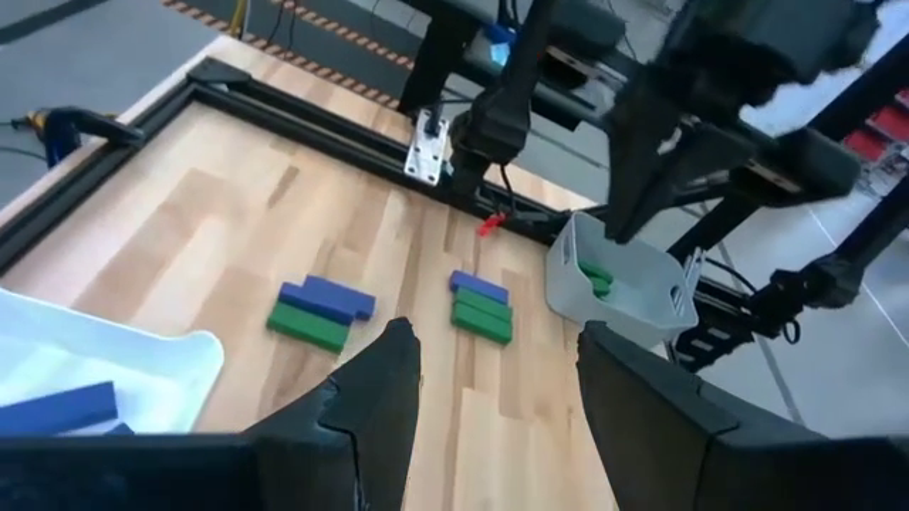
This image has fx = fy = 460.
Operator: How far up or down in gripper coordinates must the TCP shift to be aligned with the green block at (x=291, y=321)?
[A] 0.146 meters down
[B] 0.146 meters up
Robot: A
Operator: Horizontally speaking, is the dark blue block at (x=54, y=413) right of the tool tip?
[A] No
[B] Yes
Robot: A
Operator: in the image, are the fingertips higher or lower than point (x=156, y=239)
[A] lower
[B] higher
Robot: A
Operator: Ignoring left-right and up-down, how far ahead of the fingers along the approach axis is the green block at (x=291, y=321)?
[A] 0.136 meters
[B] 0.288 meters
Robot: B
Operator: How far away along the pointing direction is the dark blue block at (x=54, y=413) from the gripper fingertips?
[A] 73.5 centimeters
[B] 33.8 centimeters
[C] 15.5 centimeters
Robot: C
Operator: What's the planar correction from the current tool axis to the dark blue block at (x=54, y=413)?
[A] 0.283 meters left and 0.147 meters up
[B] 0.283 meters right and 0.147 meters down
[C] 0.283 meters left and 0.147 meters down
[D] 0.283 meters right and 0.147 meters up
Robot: C
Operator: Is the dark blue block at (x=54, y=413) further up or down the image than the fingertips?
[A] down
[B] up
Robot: A
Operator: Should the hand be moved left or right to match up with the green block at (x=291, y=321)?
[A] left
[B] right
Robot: A
